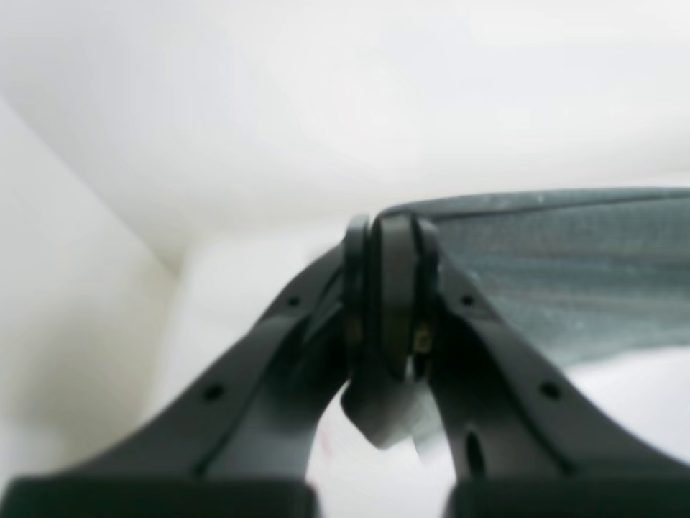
depth of the spot at (425, 24): 46 cm
distance camera to the spot at (307, 239): 63 cm
distance between the spot at (242, 139) and the spot at (540, 31): 43 cm
depth of the spot at (242, 139): 60 cm
the spot at (1, 329) camera depth: 52 cm
range to the spot at (129, 21): 49 cm
straight-line distance the spot at (129, 21) to the spot at (1, 329): 41 cm
the spot at (540, 31) range from camera: 46 cm
